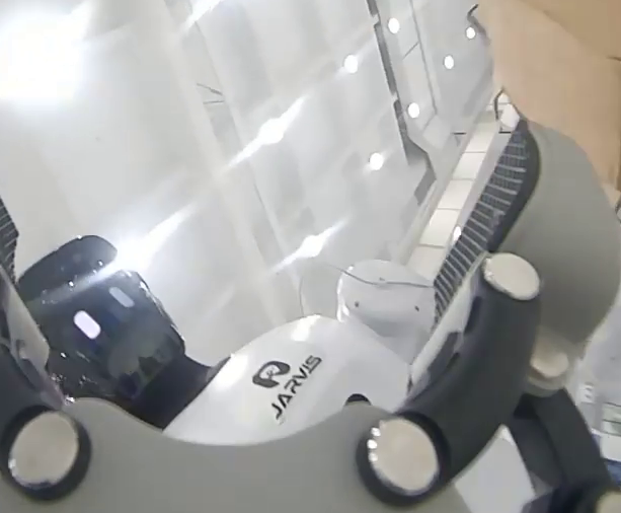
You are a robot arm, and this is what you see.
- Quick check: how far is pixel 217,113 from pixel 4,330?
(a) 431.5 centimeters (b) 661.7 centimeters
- a
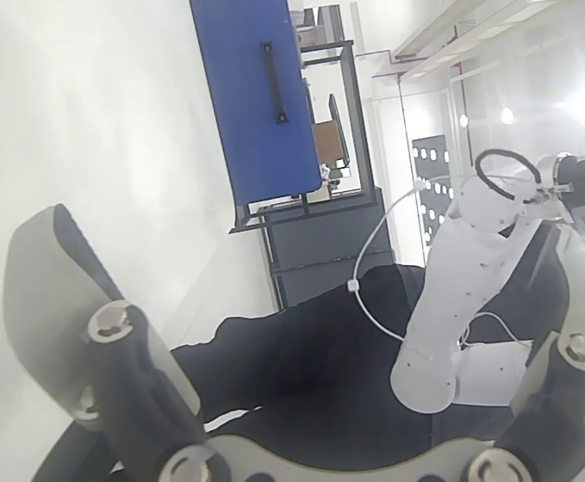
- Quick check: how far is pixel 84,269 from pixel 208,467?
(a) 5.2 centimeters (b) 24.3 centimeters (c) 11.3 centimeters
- a
